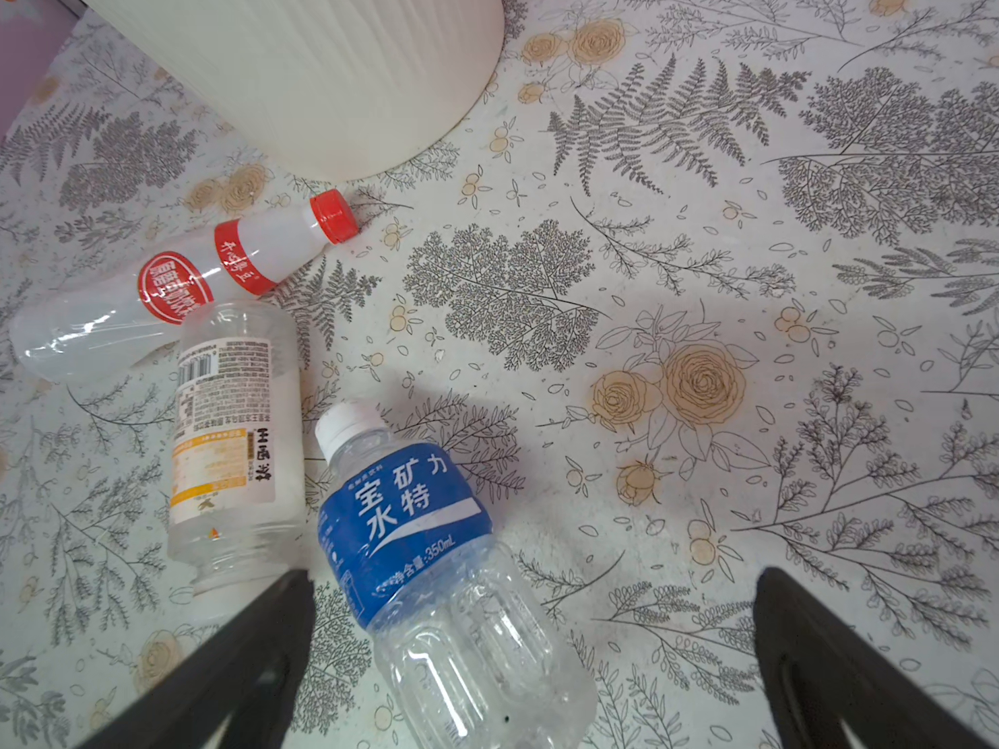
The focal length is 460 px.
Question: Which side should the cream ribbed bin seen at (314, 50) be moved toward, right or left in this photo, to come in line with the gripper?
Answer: Right.

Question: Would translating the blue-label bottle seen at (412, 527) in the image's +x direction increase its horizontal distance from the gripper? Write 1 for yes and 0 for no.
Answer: 0

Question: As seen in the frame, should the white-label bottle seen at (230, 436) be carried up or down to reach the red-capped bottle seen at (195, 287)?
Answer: Up.

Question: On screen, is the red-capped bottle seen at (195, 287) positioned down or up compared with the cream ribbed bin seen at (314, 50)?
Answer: Down.

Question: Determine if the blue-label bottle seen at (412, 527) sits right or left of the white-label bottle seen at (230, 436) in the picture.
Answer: Right.

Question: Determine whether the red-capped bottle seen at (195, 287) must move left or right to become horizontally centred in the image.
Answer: Right.

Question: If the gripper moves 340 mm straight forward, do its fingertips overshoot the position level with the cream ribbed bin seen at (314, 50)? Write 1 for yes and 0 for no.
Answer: 1

